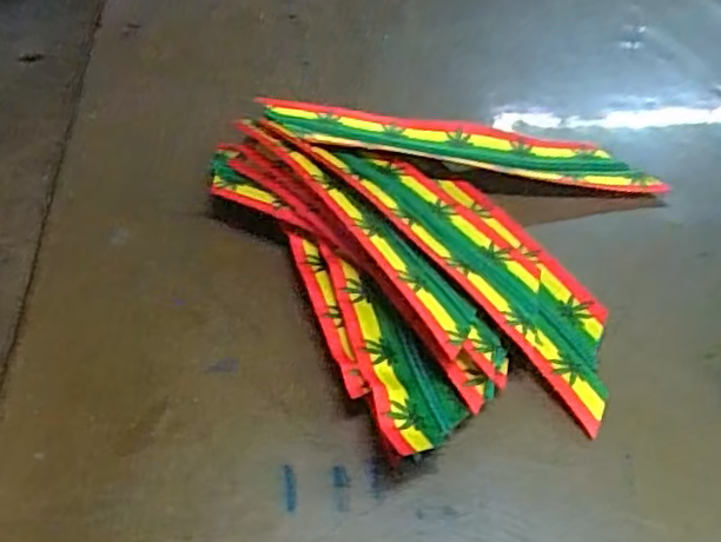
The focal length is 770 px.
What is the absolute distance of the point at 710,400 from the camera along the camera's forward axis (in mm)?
283

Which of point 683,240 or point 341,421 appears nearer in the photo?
point 341,421

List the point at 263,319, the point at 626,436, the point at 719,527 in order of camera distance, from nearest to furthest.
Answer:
1. the point at 719,527
2. the point at 626,436
3. the point at 263,319

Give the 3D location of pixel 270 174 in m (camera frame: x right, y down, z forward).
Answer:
(-0.040, -0.042, 0.340)

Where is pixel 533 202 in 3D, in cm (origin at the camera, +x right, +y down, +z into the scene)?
(8.0, -3.2, 35.6)

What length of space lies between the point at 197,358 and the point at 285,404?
0.144ft

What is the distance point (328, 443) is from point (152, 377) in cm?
7.6

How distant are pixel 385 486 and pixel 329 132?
171 millimetres

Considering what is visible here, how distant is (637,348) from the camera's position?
0.994 ft

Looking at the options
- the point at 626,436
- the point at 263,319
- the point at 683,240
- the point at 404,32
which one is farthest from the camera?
the point at 404,32

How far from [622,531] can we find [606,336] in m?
0.083

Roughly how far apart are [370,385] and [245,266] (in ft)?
0.315

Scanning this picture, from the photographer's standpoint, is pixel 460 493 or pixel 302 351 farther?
pixel 302 351

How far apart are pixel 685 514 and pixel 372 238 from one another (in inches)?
5.68

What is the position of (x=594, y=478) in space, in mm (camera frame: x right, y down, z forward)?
(79, 70, 261)

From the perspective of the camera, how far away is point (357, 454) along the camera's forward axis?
0.267 m

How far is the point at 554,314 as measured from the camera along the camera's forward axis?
303 mm

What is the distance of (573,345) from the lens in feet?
0.973

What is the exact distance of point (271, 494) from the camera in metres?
0.258

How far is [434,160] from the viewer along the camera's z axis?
0.356m

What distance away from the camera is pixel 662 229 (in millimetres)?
351

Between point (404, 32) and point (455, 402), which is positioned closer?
point (455, 402)

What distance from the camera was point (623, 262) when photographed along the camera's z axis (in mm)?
335
